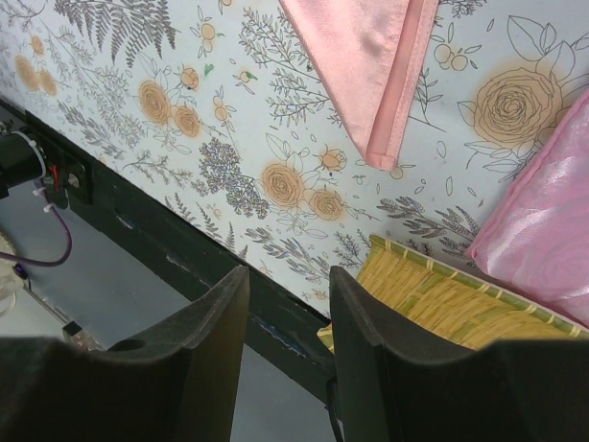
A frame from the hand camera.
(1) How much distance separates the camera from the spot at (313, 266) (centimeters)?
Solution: Approximately 33.8 centimeters
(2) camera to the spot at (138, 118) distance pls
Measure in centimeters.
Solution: Approximately 36.9 centimeters
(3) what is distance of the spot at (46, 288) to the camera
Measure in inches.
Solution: Approximately 31.6 inches
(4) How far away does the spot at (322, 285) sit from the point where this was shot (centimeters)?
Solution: Approximately 34.3 centimeters
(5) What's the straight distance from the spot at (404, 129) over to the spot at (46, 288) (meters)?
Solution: Approximately 0.853 meters
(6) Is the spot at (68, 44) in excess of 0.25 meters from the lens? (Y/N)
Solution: Y
